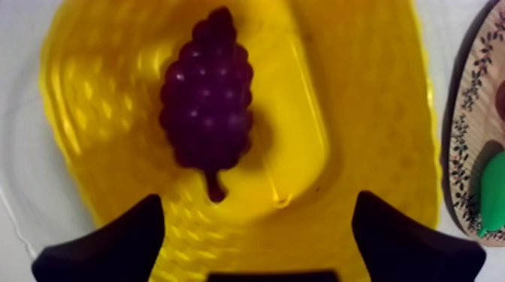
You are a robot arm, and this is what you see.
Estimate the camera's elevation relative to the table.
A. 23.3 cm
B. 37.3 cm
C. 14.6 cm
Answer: A. 23.3 cm
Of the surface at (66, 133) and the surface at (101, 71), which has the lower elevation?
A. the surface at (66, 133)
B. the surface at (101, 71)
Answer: B. the surface at (101, 71)
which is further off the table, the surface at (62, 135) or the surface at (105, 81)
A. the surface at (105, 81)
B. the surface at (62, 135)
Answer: B. the surface at (62, 135)
